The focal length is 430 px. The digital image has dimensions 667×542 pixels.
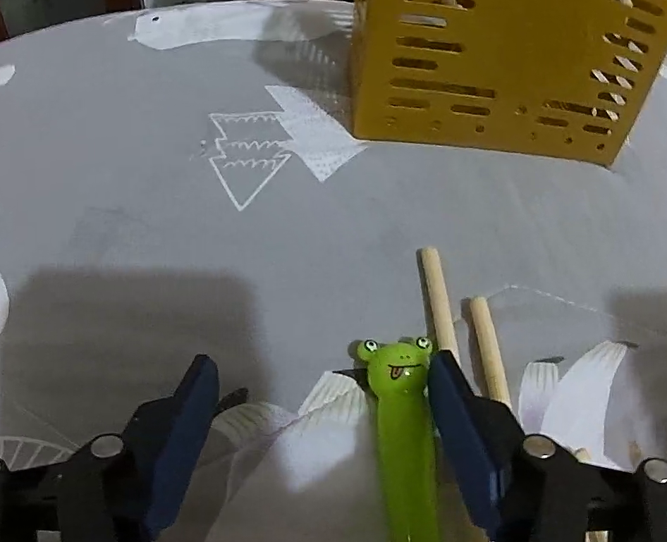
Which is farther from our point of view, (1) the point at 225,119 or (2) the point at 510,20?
(1) the point at 225,119

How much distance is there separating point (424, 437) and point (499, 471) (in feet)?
0.142

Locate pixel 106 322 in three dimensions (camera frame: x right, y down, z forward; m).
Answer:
(-0.078, 0.018, 0.135)

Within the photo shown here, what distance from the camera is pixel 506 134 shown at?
0.194 metres

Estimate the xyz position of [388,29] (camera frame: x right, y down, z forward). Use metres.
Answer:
(0.022, -0.096, 0.154)

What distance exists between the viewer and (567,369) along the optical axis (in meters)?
0.134

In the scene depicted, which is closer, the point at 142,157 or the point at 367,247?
the point at 367,247

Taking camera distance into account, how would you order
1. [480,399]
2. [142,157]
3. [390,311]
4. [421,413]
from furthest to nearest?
[142,157] > [390,311] > [421,413] > [480,399]

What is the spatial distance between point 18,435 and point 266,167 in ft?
0.471

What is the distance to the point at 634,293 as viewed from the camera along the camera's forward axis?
0.154 m

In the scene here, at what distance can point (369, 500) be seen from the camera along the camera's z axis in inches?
4.34

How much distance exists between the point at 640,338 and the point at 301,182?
155 mm

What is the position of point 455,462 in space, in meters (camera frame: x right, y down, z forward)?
(0.028, 0.045, 0.092)

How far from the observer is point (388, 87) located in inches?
6.97

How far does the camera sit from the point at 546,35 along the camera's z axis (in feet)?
0.488

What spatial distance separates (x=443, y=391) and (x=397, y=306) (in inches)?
1.80

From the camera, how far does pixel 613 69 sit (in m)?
0.157

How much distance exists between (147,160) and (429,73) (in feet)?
0.429

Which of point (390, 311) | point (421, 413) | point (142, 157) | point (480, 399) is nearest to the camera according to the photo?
point (480, 399)

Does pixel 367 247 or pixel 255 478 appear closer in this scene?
pixel 255 478

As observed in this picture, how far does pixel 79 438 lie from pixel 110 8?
1.513 meters

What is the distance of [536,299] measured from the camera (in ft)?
0.494

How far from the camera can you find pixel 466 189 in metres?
0.181
